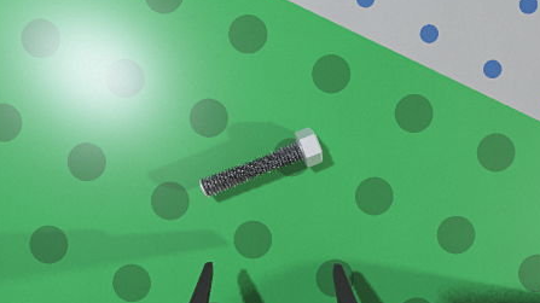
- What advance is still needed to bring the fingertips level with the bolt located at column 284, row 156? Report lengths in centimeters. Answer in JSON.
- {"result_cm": 3.0}
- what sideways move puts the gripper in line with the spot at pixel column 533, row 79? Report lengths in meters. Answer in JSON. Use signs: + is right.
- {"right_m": 0.105}
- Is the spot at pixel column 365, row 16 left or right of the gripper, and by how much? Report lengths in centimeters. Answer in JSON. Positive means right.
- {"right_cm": 3.7}
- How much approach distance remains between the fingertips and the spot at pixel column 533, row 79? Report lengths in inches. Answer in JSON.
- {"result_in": 2.2}
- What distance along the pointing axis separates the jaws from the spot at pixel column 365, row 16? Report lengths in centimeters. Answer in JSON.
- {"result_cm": 6.9}
